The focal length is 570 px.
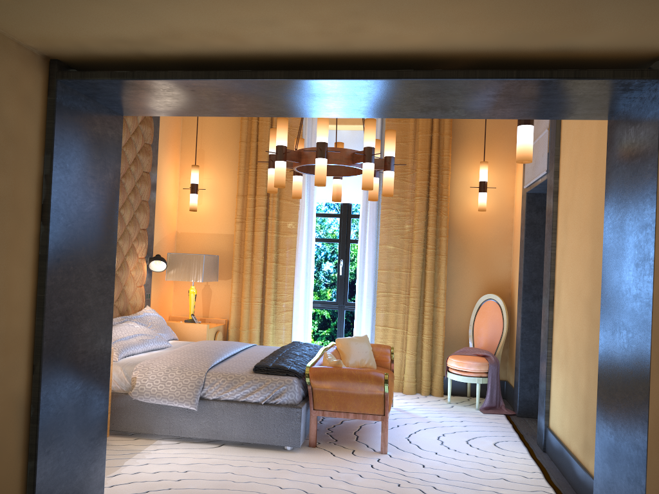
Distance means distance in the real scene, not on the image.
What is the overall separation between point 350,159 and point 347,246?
2469mm

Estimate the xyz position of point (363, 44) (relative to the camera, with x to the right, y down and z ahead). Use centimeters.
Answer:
(13, -81, 215)

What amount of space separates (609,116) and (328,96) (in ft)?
4.28

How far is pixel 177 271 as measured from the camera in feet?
20.0

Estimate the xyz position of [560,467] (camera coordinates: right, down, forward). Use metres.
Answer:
(1.61, 1.45, 3.97)

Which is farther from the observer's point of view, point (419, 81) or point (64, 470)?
point (64, 470)

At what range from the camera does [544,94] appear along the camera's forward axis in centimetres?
237

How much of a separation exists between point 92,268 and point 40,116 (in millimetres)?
757

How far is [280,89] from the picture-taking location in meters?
2.45

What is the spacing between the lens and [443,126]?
6.27 meters

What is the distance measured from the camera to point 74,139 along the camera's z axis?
103 inches

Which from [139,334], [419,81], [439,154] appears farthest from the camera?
[439,154]

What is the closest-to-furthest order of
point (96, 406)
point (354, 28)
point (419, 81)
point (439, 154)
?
point (354, 28), point (419, 81), point (96, 406), point (439, 154)

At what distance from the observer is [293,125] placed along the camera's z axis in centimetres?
651

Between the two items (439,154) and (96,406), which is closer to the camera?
(96,406)

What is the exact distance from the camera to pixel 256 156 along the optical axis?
6.54m

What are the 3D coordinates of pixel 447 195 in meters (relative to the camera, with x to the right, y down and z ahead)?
(1.29, -0.69, 6.21)

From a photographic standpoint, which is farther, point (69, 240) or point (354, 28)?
point (69, 240)

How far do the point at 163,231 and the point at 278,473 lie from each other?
362 cm

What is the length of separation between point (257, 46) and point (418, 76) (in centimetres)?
64

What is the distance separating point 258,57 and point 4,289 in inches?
54.1

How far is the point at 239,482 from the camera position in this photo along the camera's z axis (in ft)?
11.5

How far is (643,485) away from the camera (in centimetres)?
212
